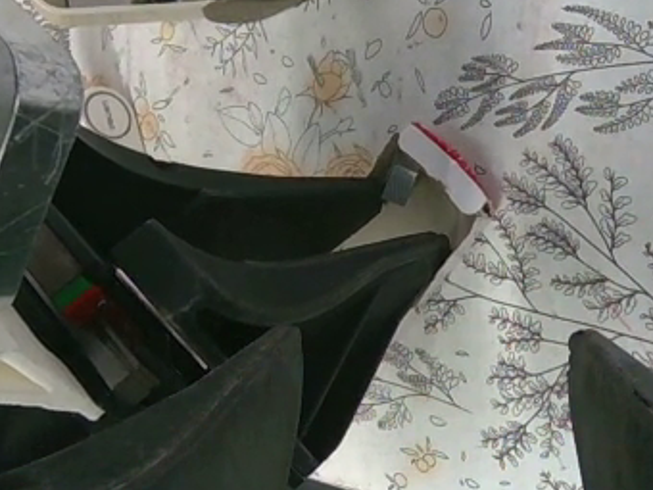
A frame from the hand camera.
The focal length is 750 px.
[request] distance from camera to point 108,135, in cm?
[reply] Approx. 33.4 cm
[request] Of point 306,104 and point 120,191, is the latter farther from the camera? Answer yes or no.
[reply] No
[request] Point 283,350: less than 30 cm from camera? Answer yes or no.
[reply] Yes
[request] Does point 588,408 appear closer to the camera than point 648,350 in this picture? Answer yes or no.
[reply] Yes
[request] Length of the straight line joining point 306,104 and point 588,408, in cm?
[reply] Approx. 17.9 cm
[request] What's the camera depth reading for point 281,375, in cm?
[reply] Approx. 13.4 cm
